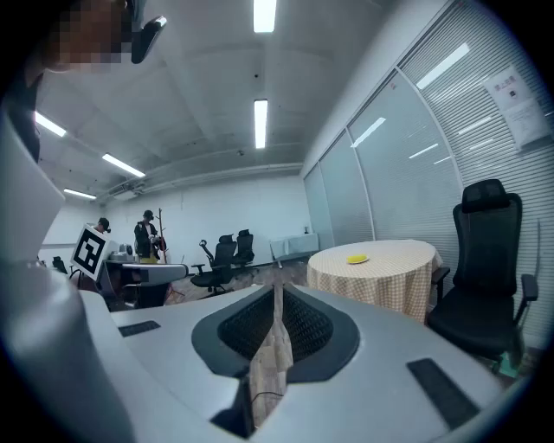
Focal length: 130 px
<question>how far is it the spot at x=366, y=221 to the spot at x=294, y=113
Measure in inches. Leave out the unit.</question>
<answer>108.9</answer>
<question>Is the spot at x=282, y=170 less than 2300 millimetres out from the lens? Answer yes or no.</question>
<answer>no</answer>
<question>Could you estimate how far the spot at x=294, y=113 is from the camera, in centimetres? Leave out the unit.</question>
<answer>252.5</answer>
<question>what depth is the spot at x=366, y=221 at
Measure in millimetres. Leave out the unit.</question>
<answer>1592</answer>
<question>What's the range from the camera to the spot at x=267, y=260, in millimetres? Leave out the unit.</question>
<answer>3483</answer>
